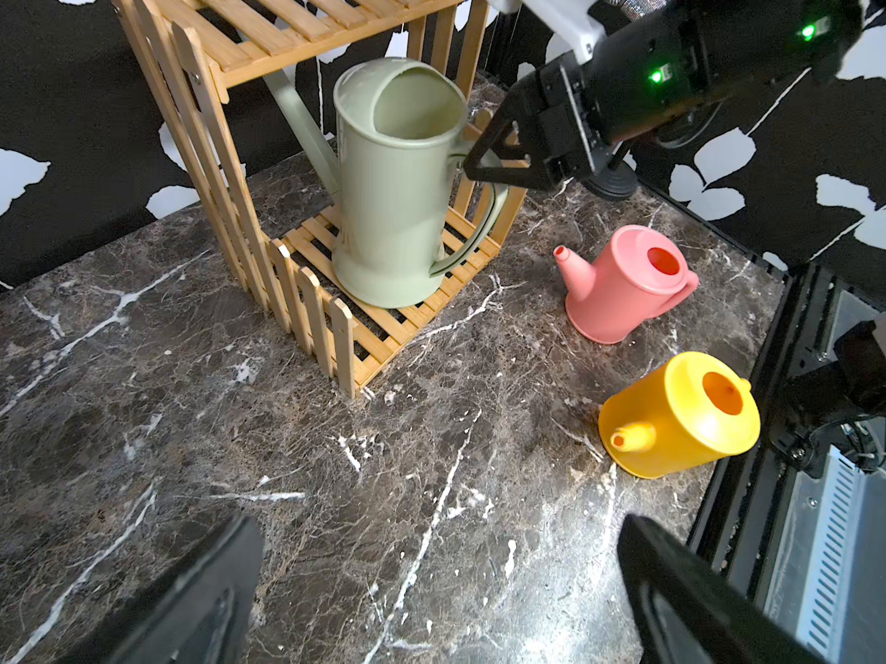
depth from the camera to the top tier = 24.3 centimetres
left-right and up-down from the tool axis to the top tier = 8.2 centimetres left and 13.4 centimetres up
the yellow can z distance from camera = 33.7 centimetres
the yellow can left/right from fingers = 21.8 centimetres right
